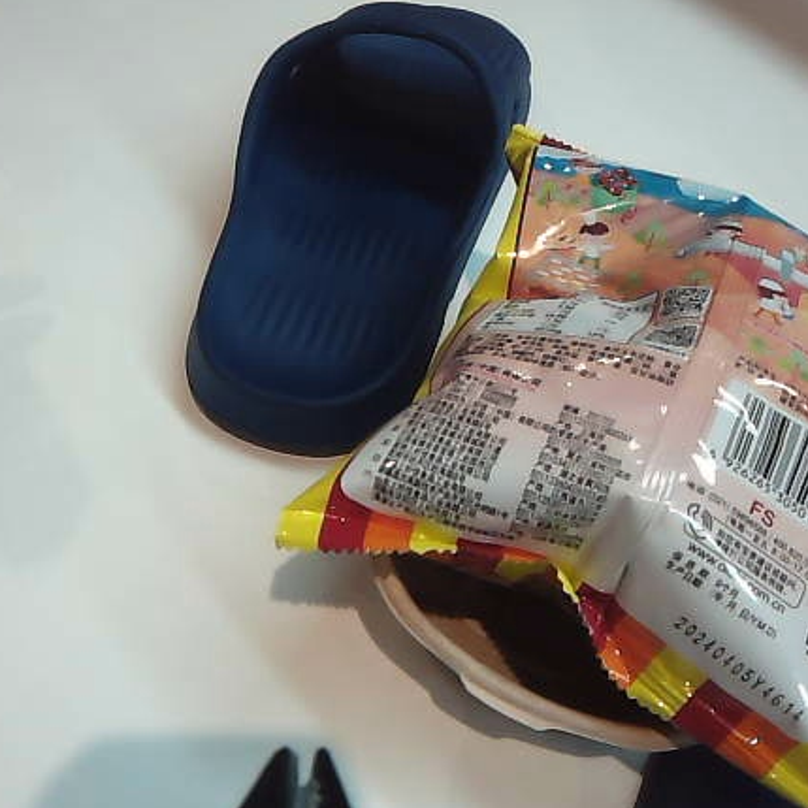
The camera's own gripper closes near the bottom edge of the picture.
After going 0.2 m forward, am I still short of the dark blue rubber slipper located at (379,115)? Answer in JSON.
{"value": true}
